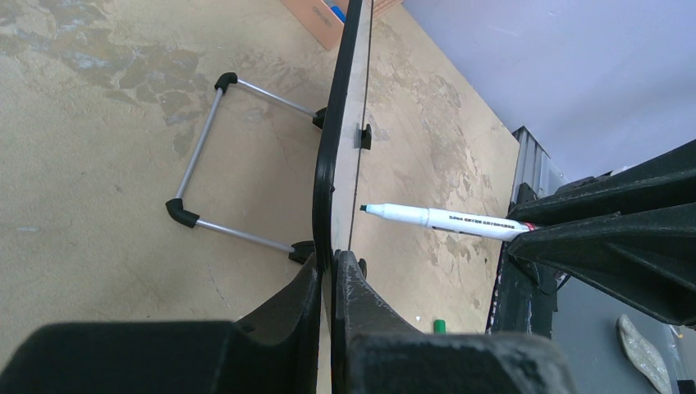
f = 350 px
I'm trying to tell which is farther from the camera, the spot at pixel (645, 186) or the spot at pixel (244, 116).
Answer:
spot at pixel (244, 116)
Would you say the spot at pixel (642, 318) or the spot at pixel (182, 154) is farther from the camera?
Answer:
spot at pixel (642, 318)
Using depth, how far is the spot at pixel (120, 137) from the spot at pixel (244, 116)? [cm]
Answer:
10.9
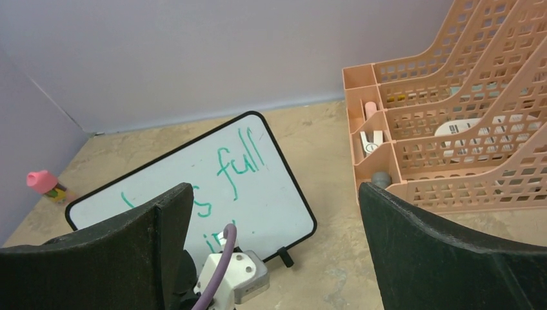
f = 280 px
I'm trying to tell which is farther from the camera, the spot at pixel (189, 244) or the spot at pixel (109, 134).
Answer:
spot at pixel (109, 134)
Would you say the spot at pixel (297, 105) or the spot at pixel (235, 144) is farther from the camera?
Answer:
spot at pixel (297, 105)
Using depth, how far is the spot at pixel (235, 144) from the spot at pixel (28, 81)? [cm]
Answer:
74.2
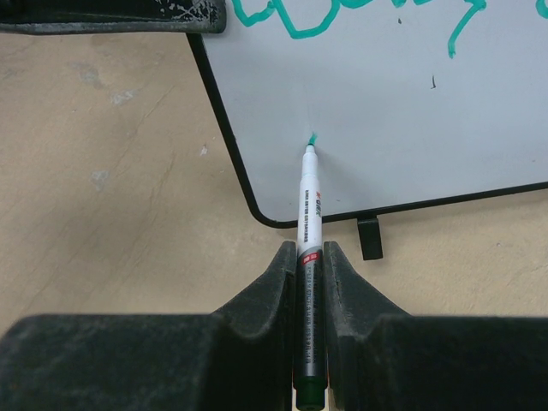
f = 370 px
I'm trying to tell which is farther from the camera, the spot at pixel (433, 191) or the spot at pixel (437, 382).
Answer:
spot at pixel (433, 191)
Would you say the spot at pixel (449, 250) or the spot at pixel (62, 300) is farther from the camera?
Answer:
spot at pixel (62, 300)
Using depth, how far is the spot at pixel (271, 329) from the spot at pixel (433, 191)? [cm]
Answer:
18.6
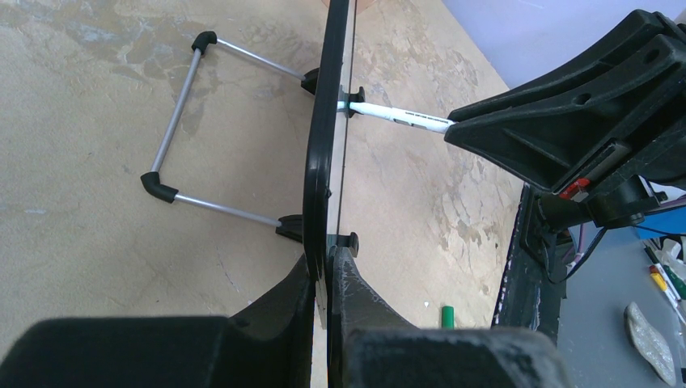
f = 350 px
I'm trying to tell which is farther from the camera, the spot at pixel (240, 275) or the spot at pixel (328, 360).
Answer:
spot at pixel (240, 275)
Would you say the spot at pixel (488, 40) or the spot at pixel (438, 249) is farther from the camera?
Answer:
spot at pixel (488, 40)
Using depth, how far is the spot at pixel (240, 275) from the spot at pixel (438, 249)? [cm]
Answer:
22.7
